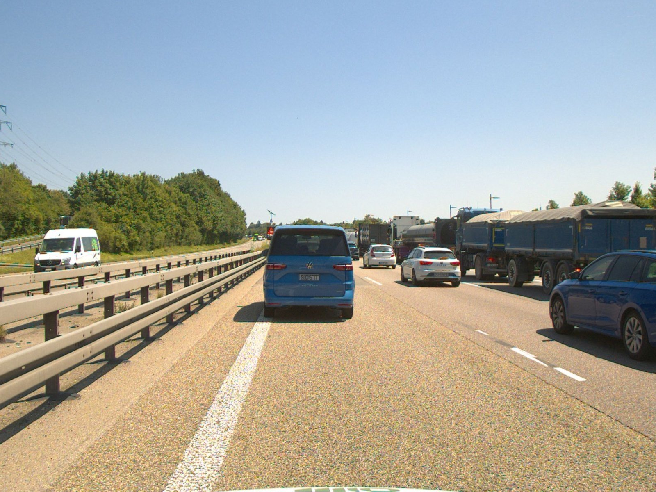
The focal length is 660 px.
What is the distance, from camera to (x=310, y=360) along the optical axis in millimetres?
8804

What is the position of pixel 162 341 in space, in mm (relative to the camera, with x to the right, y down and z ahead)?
(-2592, 1422, 10292)

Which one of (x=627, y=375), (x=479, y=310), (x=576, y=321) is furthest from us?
(x=479, y=310)

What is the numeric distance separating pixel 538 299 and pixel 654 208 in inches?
173

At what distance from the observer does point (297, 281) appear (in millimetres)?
12930

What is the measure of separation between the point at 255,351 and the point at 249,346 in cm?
45

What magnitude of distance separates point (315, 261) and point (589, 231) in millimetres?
10329

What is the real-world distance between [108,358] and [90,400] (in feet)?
6.46

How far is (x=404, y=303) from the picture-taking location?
1752 cm

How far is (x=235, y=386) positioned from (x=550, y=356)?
181 inches

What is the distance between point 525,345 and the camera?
10367 millimetres

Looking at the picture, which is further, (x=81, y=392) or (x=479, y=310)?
(x=479, y=310)

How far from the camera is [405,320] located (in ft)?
44.1

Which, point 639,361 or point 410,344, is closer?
point 639,361

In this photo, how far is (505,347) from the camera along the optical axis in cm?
1009

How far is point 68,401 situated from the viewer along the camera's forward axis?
636 cm

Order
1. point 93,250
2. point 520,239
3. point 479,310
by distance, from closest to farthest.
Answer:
point 479,310
point 520,239
point 93,250

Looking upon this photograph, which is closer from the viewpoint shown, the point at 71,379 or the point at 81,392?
the point at 81,392

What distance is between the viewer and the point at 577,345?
10309 mm

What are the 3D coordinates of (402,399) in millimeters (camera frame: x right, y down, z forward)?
(746, 1475, 6724)

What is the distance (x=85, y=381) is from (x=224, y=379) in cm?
154

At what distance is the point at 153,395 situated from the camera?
22.0 ft

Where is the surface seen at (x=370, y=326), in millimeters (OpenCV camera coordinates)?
(791, 1446, 12432)
